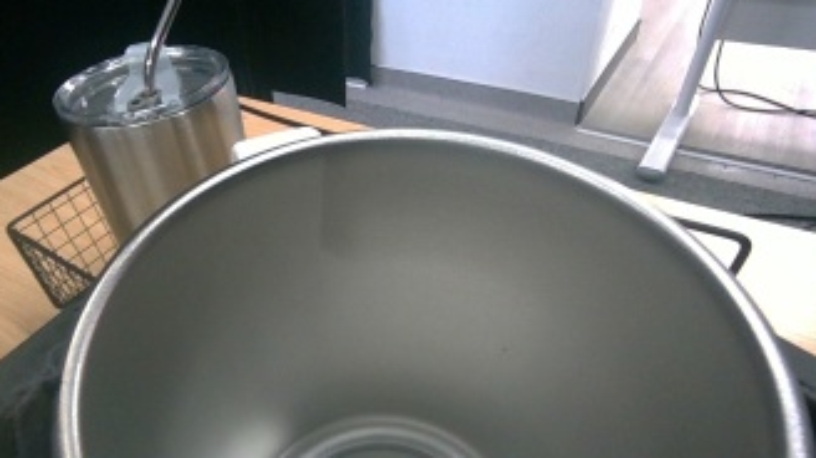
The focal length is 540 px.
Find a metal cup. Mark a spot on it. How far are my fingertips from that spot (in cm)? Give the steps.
Where the fingertips would meet: pixel (385, 312), depth ≈ 11.2 cm
Metal cup: pixel (150, 150), depth ≈ 25.5 cm
Forward = object depth - fingertip depth = 25.5 - 11.2 = 14.3 cm
Right of the fingertips ≈ -9.9 cm
Down from the fingertips ≈ -6.8 cm
Total distance = √(forward² + right² + down²) = √(14.3² + (-9.9)² + (-6.8)²) = 18.7 cm
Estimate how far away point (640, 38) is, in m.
2.23
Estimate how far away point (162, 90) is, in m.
0.26
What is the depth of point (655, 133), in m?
1.71
